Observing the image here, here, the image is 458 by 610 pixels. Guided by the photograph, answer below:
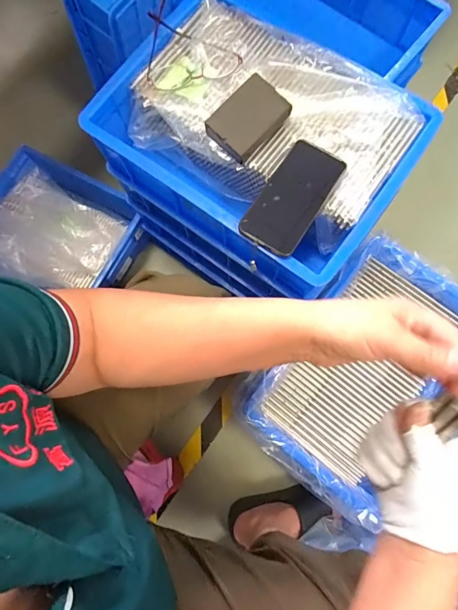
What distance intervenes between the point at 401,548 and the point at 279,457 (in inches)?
13.49

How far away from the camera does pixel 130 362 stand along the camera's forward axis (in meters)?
0.308

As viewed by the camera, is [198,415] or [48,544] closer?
[48,544]

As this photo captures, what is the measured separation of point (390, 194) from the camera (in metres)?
0.467

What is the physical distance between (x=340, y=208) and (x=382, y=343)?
259mm

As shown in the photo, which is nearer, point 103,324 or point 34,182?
point 103,324

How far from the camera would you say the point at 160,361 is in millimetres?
308

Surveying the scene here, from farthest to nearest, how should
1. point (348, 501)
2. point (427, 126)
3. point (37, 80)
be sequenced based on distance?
point (37, 80) → point (348, 501) → point (427, 126)

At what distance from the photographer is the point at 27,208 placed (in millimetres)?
753

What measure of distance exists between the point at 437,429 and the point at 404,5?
2.581 feet

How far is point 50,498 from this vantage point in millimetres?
202

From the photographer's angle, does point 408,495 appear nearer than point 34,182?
Yes

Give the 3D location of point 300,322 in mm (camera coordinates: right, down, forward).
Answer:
(56, 14, 285)

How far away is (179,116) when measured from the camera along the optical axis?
0.503m

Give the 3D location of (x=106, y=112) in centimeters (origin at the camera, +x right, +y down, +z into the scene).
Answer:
(-17.5, -27.6, 51.5)

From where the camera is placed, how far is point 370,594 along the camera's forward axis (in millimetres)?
297

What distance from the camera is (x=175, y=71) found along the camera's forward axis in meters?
0.513

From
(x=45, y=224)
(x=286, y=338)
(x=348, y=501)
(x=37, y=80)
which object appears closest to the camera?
(x=286, y=338)

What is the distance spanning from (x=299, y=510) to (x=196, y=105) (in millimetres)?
721

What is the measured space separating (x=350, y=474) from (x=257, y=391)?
0.206m

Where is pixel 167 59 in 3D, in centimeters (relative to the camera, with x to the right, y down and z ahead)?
(-9.0, -35.6, 52.3)

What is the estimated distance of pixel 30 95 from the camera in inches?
40.97

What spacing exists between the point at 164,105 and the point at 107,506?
0.493 meters
